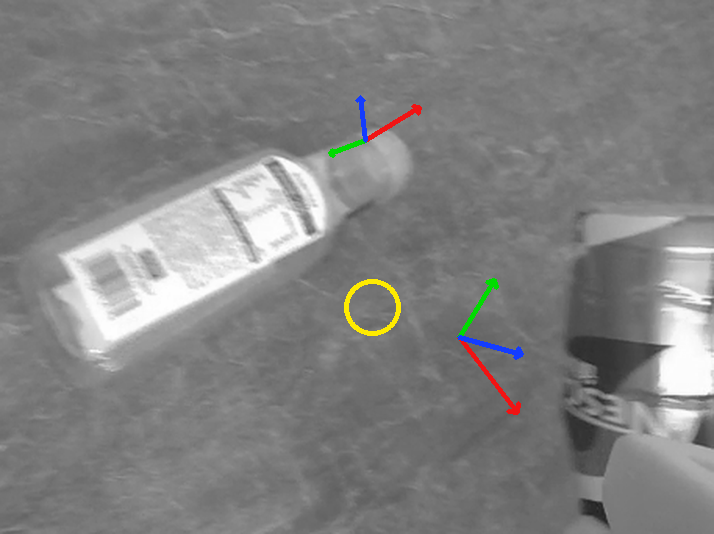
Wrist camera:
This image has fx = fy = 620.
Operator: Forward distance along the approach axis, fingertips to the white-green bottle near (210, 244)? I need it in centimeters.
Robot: About 15.6 cm.
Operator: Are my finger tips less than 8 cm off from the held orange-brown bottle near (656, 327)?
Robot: No.
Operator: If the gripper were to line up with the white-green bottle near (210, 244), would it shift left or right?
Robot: left
